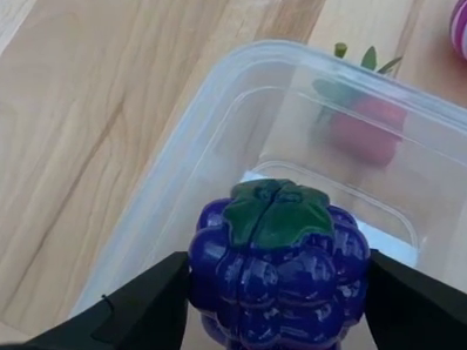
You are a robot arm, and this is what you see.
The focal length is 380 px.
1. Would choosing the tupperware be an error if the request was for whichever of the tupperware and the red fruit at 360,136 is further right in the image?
no
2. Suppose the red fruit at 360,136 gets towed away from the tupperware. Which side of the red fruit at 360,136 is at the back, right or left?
right
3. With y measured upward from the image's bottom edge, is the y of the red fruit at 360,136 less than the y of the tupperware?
no
